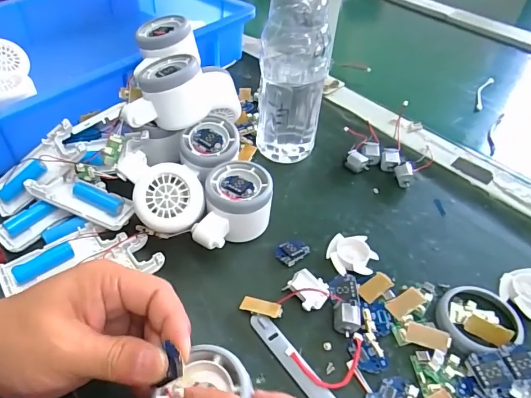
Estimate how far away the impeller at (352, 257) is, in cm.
36.0
